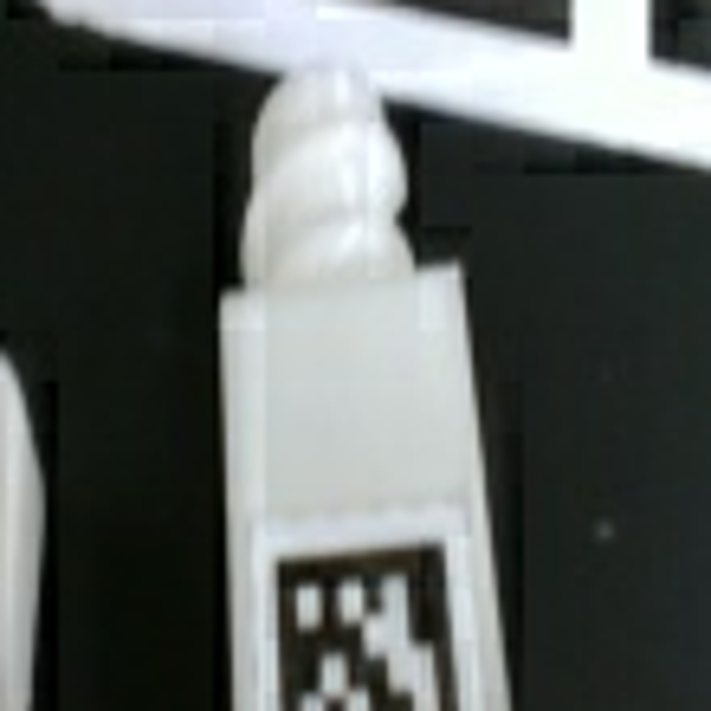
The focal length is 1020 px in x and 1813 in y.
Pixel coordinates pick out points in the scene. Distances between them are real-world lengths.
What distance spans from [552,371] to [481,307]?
0.012 meters

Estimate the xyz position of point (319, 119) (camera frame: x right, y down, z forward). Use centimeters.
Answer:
(-0.5, -1.8, 13.8)

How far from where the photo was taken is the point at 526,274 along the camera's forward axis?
0.165 meters

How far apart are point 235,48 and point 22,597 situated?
71mm

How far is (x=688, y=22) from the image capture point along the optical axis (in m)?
0.181

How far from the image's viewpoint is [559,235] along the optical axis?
0.167 meters

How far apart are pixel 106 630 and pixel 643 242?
9.1 cm

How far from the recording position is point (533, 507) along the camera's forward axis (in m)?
0.153

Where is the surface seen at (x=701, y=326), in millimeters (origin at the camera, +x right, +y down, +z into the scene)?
(53, -2, 164)

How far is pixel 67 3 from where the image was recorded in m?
0.176

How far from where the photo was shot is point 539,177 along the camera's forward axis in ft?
0.559

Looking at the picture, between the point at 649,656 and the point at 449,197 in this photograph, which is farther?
the point at 449,197

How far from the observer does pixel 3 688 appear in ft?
0.394

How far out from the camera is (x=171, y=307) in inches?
6.26

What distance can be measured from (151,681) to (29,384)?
1.35 inches

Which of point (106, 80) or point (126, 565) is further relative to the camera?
point (106, 80)

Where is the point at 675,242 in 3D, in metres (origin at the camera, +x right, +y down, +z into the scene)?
(0.051, -0.010, 0.168)

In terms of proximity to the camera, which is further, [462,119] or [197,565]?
[462,119]

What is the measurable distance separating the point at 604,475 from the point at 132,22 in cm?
8.9

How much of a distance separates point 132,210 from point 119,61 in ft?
0.057

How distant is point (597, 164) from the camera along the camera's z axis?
0.563 ft
